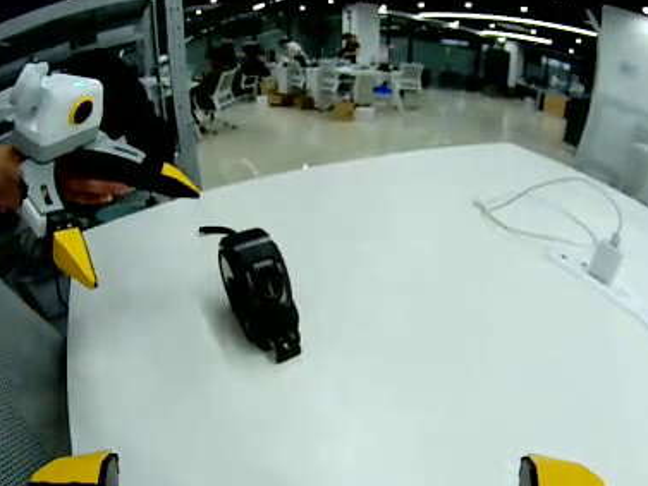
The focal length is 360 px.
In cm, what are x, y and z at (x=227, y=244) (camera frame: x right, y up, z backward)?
(-8.1, -0.1, -29.8)

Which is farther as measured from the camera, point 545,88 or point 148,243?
point 545,88

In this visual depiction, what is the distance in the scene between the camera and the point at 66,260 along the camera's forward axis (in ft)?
0.661

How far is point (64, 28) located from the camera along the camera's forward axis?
2.702ft

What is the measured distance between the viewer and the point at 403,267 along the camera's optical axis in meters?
0.398

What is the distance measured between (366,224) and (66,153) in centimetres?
36.4

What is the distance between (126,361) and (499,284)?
1.270 feet

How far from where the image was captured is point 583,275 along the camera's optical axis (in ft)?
1.284

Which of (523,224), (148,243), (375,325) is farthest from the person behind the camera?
(523,224)

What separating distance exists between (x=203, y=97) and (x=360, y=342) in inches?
157.53

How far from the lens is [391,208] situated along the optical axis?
521 millimetres

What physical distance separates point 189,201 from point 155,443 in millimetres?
426

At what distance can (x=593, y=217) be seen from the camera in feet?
1.825

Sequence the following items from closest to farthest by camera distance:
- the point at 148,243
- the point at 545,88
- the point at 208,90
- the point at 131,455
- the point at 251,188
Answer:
the point at 131,455, the point at 148,243, the point at 251,188, the point at 208,90, the point at 545,88

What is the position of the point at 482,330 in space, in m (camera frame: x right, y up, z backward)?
(0.149, -0.080, -0.312)

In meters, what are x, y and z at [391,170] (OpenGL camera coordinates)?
(0.125, 0.136, -0.664)

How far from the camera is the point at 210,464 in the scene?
19.9cm

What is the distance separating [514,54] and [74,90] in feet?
20.206

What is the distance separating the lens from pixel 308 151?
2.854 meters

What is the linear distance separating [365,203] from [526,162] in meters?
0.547

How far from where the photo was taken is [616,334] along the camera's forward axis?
0.983ft

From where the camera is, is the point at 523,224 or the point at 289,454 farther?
the point at 523,224

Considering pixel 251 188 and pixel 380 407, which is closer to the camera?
pixel 380 407
